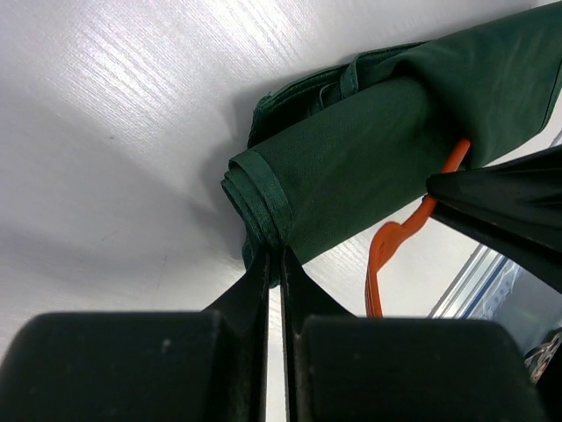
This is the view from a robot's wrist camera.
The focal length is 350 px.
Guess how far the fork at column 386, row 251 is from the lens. 13.8 cm.
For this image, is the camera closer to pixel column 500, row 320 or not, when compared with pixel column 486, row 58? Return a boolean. False
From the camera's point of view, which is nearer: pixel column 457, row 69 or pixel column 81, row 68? It's pixel column 81, row 68.
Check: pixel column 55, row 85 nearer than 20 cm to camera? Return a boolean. True
